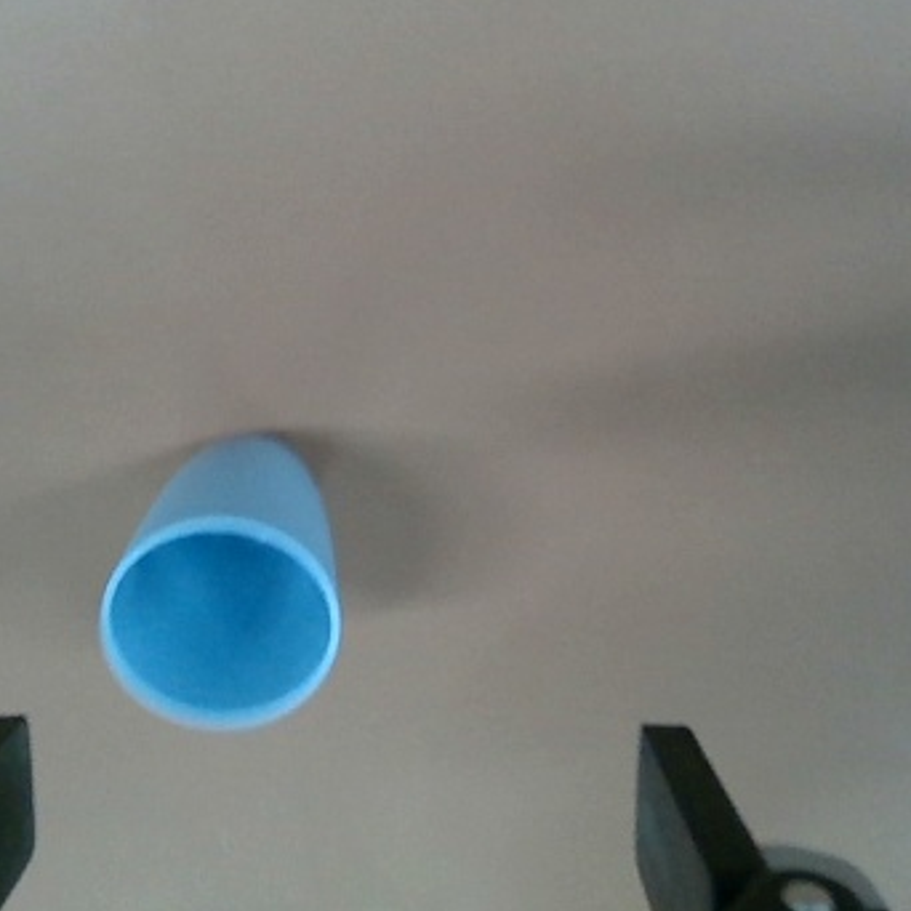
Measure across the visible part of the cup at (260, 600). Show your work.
True span ≈ 7.9 cm
Endpoints: (136, 531), (336, 643)
Span in the image = √((336 - 136)² + (643 - 531)²) = 229 px
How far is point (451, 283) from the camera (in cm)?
41.2
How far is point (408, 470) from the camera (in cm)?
44.0
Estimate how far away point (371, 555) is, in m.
0.45
